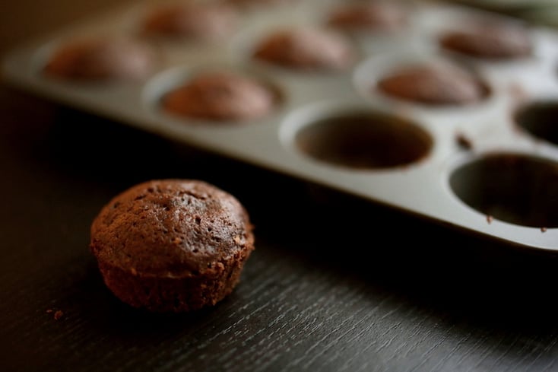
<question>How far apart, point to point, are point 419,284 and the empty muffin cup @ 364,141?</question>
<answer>10.7cm</answer>
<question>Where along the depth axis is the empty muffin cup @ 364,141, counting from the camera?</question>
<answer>43.8cm</answer>
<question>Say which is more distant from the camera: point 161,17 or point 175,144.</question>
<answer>Point 161,17</answer>
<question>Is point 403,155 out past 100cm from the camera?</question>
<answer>No</answer>
